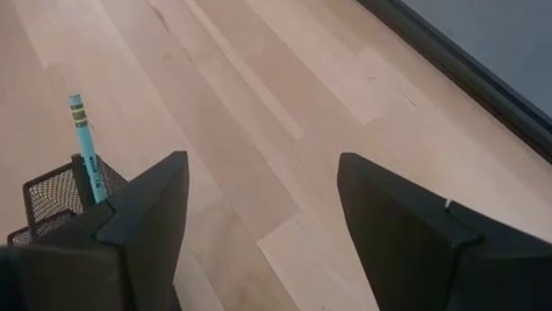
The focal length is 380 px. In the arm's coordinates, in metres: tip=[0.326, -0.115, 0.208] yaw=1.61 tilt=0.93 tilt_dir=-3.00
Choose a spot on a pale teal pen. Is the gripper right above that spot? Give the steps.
Pale teal pen: at (84, 150)
Going straight down, the gripper lands at: (281, 286)
Gap right in the picture ≈ -0.120 m
Gap up in the picture ≈ 0.067 m
Picture right, in the arm's axes = (cos(yaw), sin(yaw)) = (cos(1.61), sin(1.61)) = (-0.039, 0.999)
Picture up, in the arm's axes = (-sin(yaw), cos(yaw)) = (-0.999, -0.039)
Move = gap right × picture right + gap up × picture up = -0.120 × (-0.039, 0.999) + 0.067 × (-0.999, -0.039) = (-0.062, -0.122) m
Goal = tip + move = (0.326, -0.115) + (-0.062, -0.122) = (0.264, -0.237) m
Distance to move = √((-0.062)² + (-0.122)²) = 0.137 m
Lined up (within 0.02 m)? 0.137 ≥ 0.02, so no
